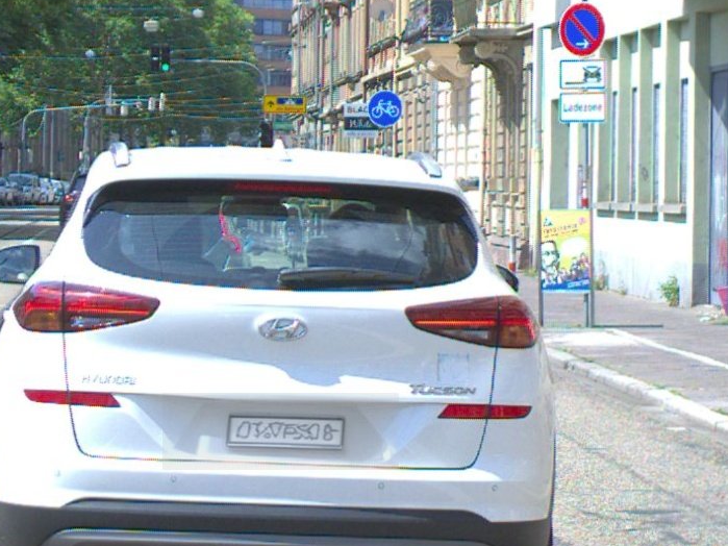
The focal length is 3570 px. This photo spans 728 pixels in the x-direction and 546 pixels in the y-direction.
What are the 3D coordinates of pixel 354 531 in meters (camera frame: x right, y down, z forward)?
(-0.03, 0.76, 10.54)

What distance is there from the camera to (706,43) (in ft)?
149

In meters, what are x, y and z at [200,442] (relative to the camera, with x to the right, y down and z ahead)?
(-0.48, 0.50, 10.59)

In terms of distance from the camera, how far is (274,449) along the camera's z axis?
10.6 m

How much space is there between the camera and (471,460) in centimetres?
1065

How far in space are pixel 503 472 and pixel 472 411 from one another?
20 centimetres

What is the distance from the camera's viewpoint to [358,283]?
10803mm

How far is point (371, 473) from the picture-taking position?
10486 millimetres

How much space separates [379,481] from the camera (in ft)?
34.8

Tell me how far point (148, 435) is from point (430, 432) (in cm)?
84

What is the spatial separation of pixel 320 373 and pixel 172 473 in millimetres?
529

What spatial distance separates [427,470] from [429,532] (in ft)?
0.62

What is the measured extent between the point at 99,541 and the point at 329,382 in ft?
2.70

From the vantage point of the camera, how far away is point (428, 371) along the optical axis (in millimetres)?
10605

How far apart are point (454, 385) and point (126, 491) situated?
3.36 feet

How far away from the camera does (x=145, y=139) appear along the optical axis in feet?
35.1

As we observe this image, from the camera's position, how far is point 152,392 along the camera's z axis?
1058cm

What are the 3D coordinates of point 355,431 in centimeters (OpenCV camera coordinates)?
(-2, 47, 1063)
